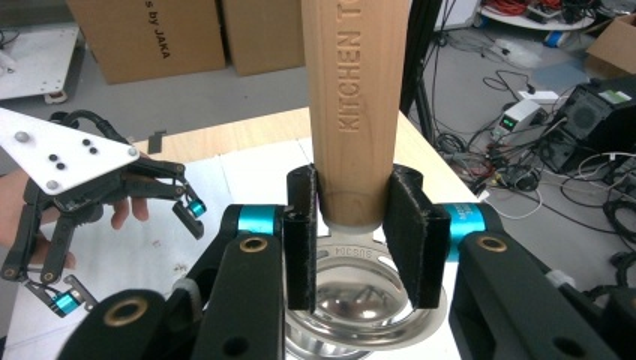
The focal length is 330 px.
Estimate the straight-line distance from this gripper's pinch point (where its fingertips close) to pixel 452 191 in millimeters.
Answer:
433

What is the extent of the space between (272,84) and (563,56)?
195.1 centimetres

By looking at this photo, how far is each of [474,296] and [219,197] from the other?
0.426 m

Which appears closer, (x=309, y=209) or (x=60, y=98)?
(x=309, y=209)

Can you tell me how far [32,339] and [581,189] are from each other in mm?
1757

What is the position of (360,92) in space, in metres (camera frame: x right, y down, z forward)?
(0.011, -0.022, 0.082)

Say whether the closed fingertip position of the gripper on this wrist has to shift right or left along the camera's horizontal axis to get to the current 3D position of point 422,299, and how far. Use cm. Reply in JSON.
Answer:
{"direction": "right", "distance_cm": 1.7}

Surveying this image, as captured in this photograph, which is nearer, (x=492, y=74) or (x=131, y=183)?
(x=131, y=183)

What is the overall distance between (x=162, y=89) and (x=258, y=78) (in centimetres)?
52.9

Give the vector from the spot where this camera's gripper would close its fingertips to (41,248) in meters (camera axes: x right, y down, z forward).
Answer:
(-0.230, 0.048, 0.146)

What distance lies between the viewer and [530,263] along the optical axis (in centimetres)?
6.1

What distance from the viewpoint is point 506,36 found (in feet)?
7.583

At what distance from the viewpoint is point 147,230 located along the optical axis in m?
0.414

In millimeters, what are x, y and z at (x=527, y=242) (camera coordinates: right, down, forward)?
(775, 232, 1197)

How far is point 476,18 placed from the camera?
2345 mm

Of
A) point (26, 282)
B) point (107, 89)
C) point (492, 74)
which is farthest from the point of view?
point (492, 74)

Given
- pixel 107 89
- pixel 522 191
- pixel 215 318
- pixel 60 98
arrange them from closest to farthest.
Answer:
1. pixel 215 318
2. pixel 522 191
3. pixel 60 98
4. pixel 107 89

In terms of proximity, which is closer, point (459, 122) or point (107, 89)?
point (459, 122)

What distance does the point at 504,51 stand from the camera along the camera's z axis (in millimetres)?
2163

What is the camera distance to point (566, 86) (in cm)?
191.4

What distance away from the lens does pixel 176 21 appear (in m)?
1.670

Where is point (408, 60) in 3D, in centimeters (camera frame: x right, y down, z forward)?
(36.0, -47.0, 128.5)

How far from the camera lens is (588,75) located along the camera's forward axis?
2.005 meters

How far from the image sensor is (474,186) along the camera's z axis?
1.366 meters

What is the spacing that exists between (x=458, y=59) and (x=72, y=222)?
2293 millimetres

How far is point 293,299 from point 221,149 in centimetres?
49.2

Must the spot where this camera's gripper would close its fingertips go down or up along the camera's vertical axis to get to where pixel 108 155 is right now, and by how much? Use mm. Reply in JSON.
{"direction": "up", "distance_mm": 24}
